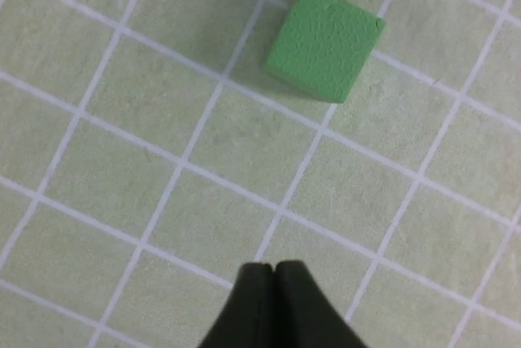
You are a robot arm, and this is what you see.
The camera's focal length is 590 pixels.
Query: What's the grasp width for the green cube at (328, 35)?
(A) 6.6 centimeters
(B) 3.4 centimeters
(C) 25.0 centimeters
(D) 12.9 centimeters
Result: (B)
